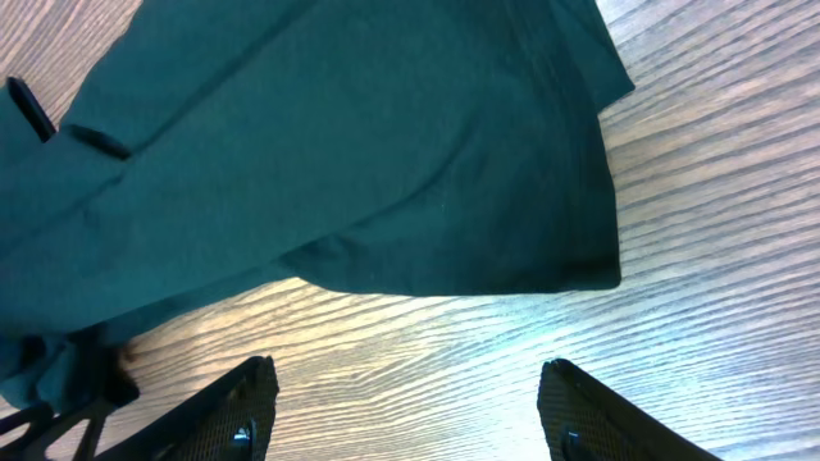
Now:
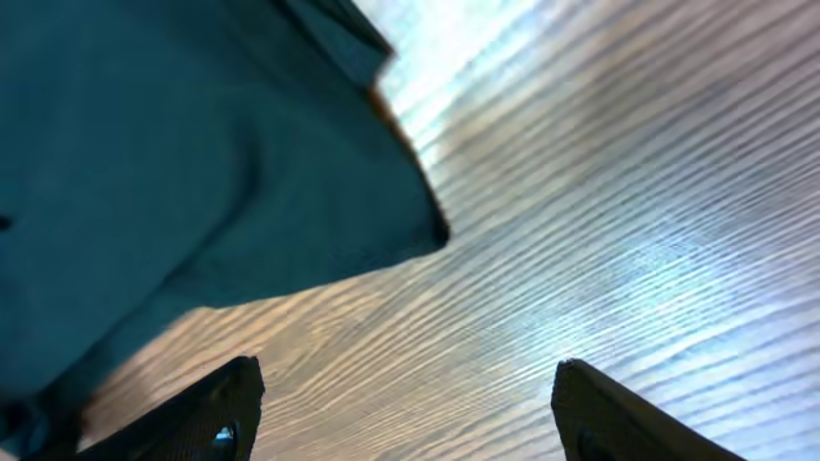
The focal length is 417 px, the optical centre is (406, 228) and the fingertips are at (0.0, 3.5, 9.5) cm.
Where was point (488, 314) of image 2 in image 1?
[623, 364]
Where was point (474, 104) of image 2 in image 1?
[693, 157]
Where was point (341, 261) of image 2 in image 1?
[487, 277]
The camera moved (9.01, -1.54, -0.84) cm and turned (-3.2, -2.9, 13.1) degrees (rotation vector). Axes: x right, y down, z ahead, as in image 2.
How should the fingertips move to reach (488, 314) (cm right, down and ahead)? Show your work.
In image 1: (623, 364)
Lens distortion: small
With the camera's turn undone = (623, 364) rotated by (3.2, 2.9, -13.1) degrees = (671, 287)
Parallax in x = 671 - 488 = 183 px
Pixels from centre = 671 - 406 = 265 px
Depth = (focal length × move right - pixels from centre × move ahead) / parallax = (417 × 9.01 - 265 × (-0.84)) / 183 = (3757.17 - (-222.6)) / 183 = 3979.77 / 183 = 21.7 cm
Right of the camera = (x - centre x) × depth / focal length = (488 - 406) × 21.7 / 417 = 4.3 cm
Down from the camera = (y - centre y) × depth / focal length = (314 - 228) × 21.7 / 417 = 4.5 cm
Offset = (right, down, depth) - fingertips = (4.3, 4.5, 21.7) - (0.0, 3.5, 9.5) = (4.3, 1.0, 12.2) cm
Between the fingers? no
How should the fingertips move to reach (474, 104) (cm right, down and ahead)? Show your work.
In image 1: (693, 157)
Lens distortion: small
With the camera's turn undone = (693, 157) rotated by (3.2, 2.9, -13.1) degrees = (702, 61)
Parallax in x = 702 - 474 = 228 px
Pixels from centre = 702 - 406 = 296 px
Depth = (focal length × move right - pixels from centre × move ahead) / parallax = (417 × 9.01 - 296 × (-0.84)) / 228 = (3757.17 - (-248.64)) / 228 = 4005.81 / 228 = 17.6 cm
Right of the camera = (x - centre x) × depth / focal length = (474 - 406) × 17.6 / 417 = 2.9 cm
Down from the camera = (y - centre y) × depth / focal length = (104 - 228) × 17.6 / 417 = -5.2 cm
Offset = (right, down, depth) - fingertips = (2.9, -5.2, 17.6) - (0.0, 3.5, 9.5) = (2.9, -8.7, 8.1) cm
Between the fingers? no
